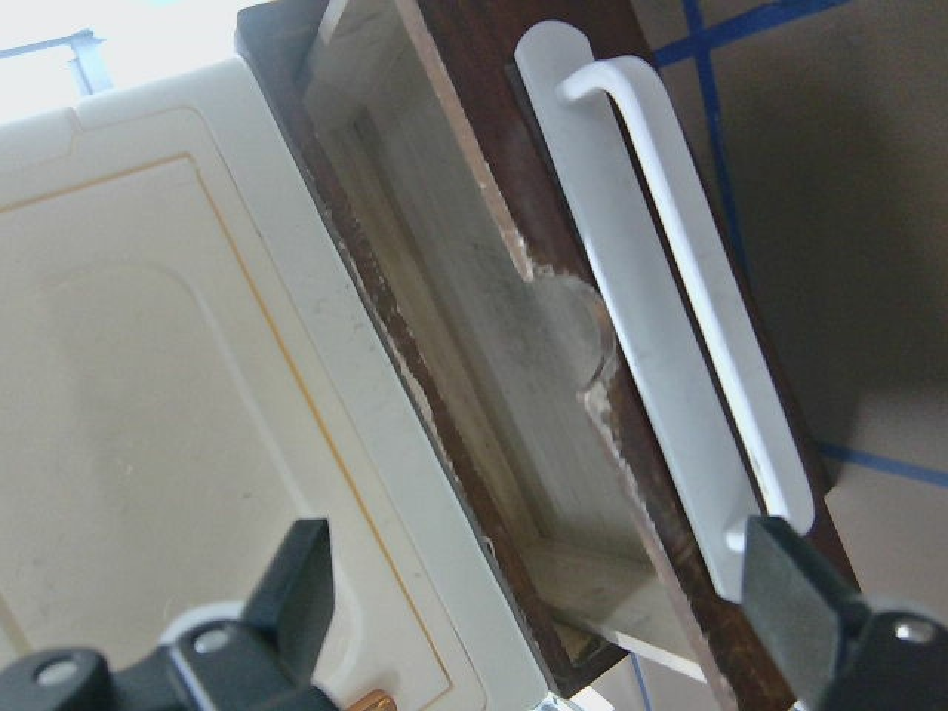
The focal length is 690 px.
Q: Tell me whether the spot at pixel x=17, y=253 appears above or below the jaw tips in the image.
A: In the image, the spot at pixel x=17, y=253 is above the jaw tips.
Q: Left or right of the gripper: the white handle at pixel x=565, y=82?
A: Right, judging by the image.
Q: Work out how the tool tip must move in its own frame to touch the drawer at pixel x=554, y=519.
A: Move 2.4 centimeters right, 11.2 centimeters down and 23.8 centimeters forward.
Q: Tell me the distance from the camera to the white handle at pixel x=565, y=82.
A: Around 21.1 centimeters.
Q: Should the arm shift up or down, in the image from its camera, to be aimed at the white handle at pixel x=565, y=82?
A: Up, in the camera frame.
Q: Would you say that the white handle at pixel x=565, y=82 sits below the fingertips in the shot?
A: No.
